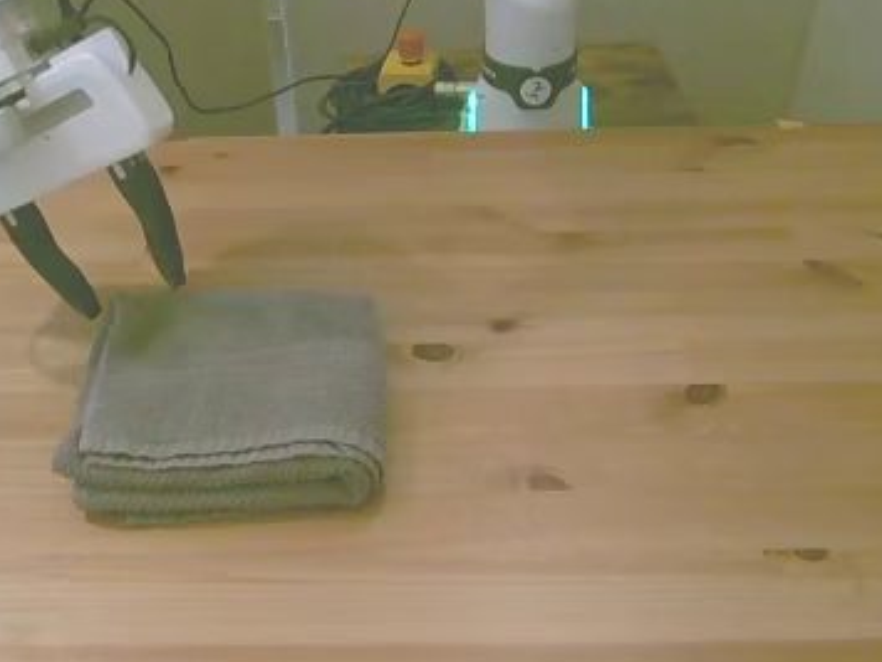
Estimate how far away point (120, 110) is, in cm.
63.1
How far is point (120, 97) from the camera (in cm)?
62.7
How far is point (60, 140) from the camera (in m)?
0.655
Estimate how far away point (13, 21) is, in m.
0.637
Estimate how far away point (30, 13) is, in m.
0.654
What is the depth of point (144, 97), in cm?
63.9
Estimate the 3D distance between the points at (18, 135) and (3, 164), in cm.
2.7
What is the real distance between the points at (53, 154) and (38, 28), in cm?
8.5
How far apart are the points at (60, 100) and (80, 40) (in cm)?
4.2
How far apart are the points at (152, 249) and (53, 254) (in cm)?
9.0
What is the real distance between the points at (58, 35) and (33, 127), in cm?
6.7
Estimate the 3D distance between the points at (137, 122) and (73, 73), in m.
0.052
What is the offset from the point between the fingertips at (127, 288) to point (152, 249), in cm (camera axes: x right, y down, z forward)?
2.7, -3.1, -3.7
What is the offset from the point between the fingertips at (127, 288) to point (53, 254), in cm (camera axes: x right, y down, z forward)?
-5.5, -2.5, 0.1
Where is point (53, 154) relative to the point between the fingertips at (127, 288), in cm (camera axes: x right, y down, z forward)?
-3.6, -9.5, -5.5
